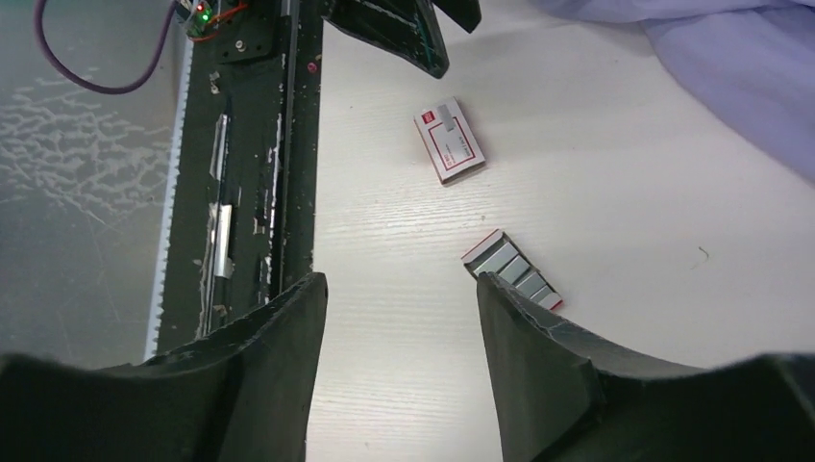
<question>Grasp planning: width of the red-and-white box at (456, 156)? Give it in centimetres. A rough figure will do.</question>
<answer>approximately 4 cm</answer>
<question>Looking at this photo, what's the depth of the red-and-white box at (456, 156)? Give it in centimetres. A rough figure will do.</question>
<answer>approximately 35 cm</answer>
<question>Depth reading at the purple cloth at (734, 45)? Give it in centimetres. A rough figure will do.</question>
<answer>approximately 29 cm</answer>
